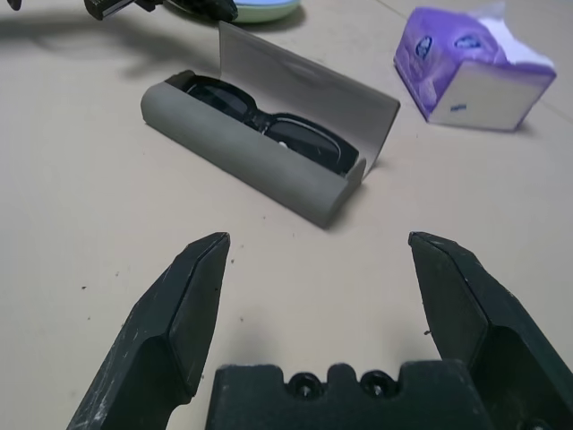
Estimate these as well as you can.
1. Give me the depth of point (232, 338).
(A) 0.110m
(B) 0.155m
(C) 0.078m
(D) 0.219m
B
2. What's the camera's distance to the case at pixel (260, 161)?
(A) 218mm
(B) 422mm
A
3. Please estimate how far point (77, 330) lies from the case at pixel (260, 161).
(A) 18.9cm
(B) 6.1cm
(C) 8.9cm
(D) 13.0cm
D
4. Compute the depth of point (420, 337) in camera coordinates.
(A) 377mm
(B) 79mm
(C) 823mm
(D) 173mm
D
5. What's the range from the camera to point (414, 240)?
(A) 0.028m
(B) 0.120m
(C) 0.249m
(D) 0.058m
B
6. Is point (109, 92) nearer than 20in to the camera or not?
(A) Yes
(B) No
A
